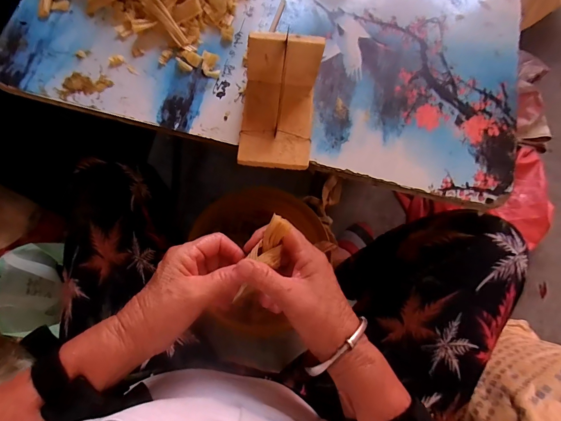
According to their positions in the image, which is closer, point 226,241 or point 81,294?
point 226,241

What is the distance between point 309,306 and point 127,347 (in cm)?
15.1

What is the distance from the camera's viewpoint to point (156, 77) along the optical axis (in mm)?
362

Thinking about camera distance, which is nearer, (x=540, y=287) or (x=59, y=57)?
(x=59, y=57)

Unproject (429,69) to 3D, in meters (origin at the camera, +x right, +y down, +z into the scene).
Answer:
(0.171, -0.165, 0.404)

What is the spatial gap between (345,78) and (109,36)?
0.28m

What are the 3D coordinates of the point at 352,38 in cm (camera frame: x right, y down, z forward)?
(8.4, -20.7, 40.7)

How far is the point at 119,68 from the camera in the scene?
0.36 m

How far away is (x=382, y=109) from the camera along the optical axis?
38.2cm

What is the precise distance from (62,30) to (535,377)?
0.81 m

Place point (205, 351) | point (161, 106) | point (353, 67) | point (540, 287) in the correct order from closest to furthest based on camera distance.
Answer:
point (161, 106), point (353, 67), point (205, 351), point (540, 287)

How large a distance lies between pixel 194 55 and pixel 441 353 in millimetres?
416

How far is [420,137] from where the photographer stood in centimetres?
37.7

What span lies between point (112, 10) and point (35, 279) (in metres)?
0.53

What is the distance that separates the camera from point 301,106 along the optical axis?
1.172 feet

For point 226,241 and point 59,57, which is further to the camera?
point 59,57

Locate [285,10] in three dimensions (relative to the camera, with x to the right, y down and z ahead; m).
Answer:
(0.004, -0.247, 0.408)

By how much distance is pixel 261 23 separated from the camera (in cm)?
40.0

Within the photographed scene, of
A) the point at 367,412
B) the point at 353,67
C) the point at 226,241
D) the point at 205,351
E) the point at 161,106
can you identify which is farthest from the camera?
the point at 205,351

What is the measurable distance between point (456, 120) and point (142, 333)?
1.276 feet

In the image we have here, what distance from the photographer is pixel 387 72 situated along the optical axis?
399mm

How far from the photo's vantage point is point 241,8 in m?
0.40

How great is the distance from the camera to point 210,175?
0.83 meters
